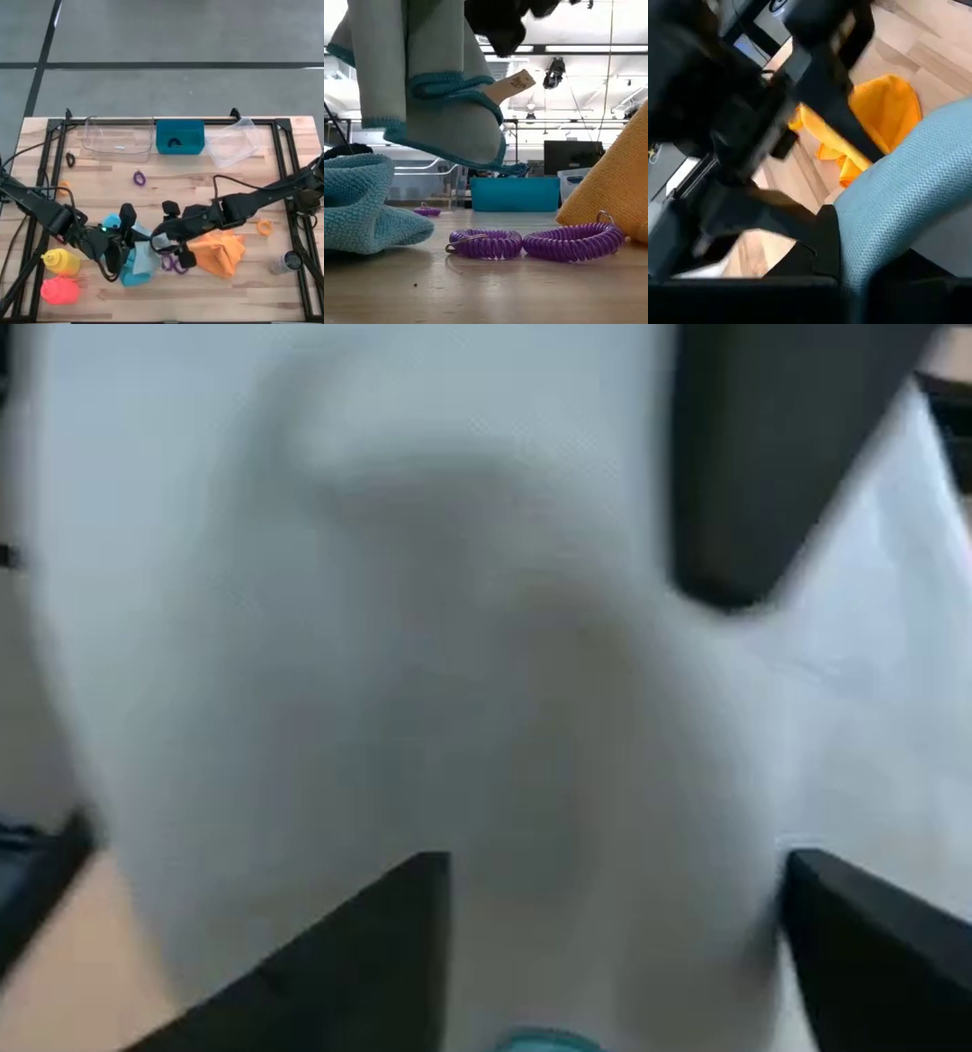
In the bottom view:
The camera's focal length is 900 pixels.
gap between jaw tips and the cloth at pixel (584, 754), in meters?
That's about 0.021 meters.
